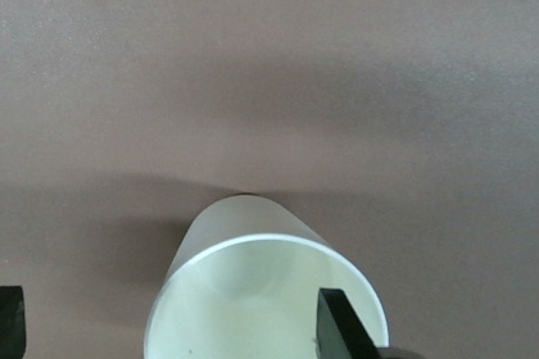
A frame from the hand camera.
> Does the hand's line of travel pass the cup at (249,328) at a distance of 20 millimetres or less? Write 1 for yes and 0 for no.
0
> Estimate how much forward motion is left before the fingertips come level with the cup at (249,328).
~5.6 centimetres
